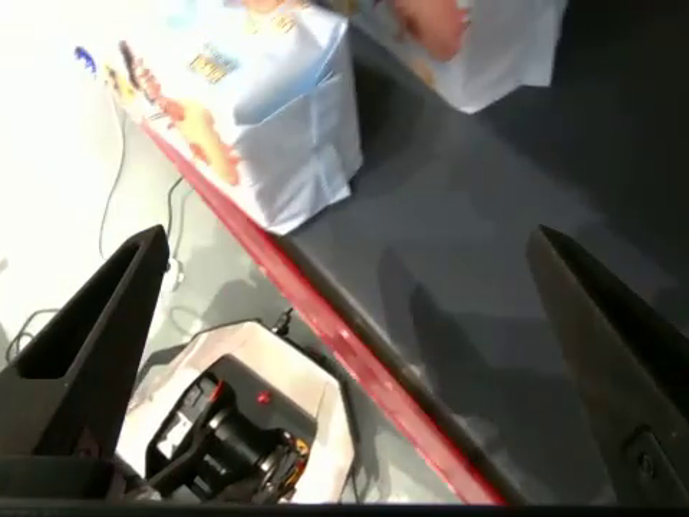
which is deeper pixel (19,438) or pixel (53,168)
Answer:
Pixel (53,168).
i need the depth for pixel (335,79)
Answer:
199 millimetres.
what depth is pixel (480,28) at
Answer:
212 millimetres.
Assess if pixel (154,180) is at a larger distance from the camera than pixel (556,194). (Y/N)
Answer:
Y.
